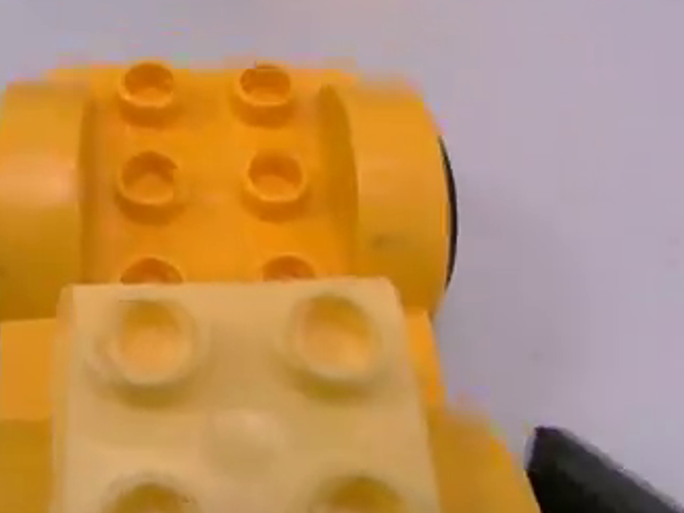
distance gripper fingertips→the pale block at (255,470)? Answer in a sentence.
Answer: The distance from the fingertips to the pale block at (255,470) is 3 cm.
